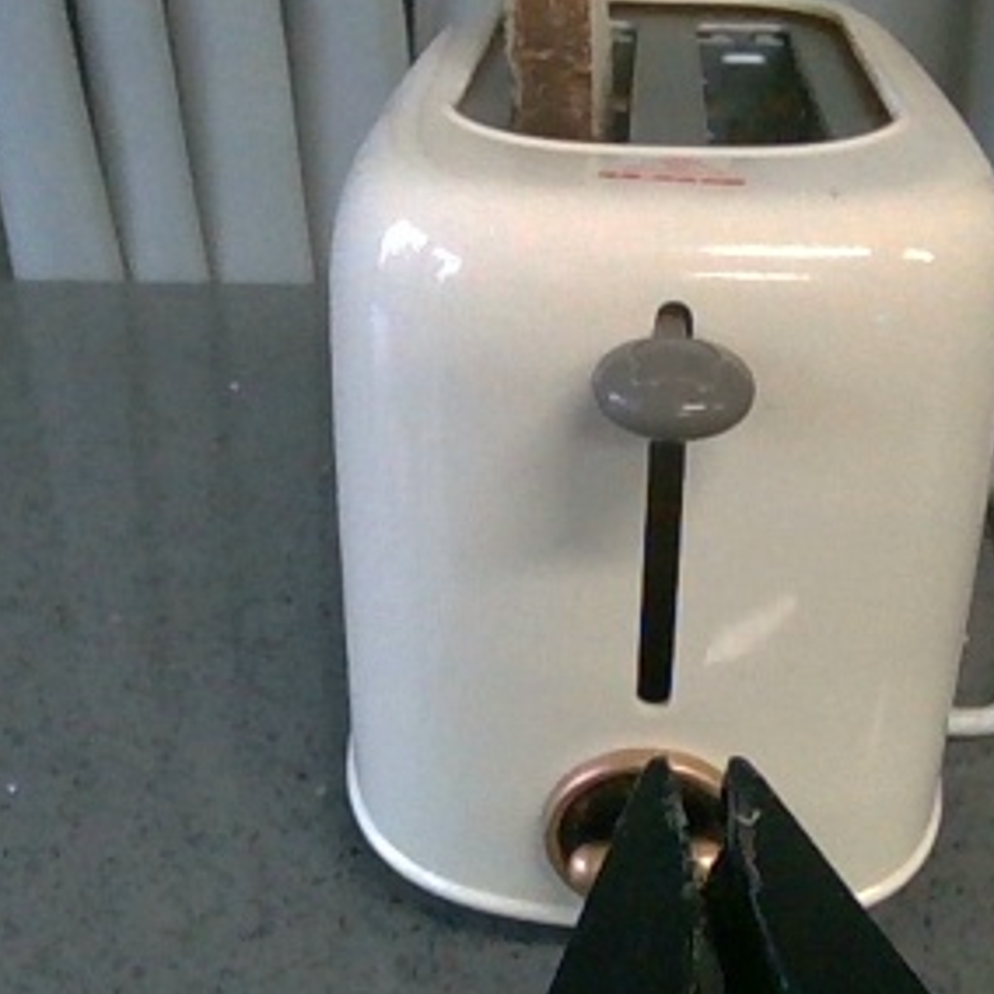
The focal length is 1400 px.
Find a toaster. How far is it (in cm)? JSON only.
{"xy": [670, 376], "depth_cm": 20.1}
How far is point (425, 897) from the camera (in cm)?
30.9
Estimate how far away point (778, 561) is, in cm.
24.2
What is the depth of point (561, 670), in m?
0.25
